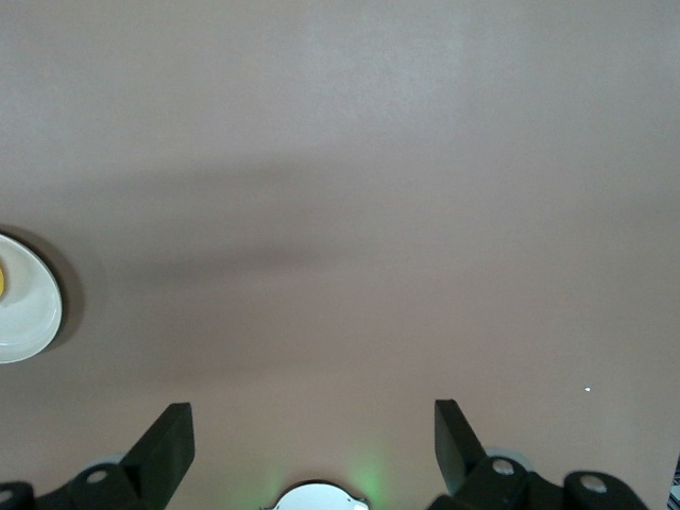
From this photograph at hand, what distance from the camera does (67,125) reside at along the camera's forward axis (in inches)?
20.17

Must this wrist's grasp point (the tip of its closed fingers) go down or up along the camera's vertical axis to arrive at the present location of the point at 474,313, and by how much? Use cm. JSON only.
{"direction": "down", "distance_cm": 2.9}

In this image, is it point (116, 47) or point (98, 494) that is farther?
point (116, 47)

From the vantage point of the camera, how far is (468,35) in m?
0.503

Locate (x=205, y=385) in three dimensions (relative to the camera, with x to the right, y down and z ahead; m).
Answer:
(-0.217, 0.204, 0.650)

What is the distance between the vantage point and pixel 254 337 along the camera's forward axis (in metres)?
0.626

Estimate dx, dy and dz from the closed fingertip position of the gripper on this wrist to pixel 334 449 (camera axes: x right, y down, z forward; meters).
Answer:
(-0.004, 0.274, 0.544)

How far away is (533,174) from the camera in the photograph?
565mm

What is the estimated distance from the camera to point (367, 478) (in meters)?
0.734

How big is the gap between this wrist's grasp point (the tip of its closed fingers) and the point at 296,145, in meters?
0.427

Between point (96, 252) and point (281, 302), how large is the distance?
0.266 metres

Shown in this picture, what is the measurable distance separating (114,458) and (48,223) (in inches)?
16.34

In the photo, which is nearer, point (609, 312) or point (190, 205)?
point (190, 205)

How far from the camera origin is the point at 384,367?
0.656 metres

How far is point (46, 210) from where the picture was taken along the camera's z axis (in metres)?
0.546

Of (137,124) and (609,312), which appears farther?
(609,312)

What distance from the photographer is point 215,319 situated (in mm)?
612

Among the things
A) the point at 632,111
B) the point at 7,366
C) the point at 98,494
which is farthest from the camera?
the point at 7,366

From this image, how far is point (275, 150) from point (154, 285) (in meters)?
0.263

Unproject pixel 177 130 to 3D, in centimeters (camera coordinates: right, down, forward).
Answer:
(-21.0, -16.1, 52.1)

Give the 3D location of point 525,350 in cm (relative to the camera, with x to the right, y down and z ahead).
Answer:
(29.5, 15.1, 66.0)

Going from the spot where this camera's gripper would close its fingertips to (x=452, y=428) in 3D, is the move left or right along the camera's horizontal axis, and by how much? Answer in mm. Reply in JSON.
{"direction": "right", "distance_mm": 45}

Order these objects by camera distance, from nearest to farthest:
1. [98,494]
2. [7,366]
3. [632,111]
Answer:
1. [98,494]
2. [632,111]
3. [7,366]

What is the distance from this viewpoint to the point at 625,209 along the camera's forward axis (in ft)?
1.933

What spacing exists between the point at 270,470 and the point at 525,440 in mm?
453

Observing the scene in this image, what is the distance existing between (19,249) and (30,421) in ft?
0.994

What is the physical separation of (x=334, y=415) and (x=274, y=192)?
0.382 metres
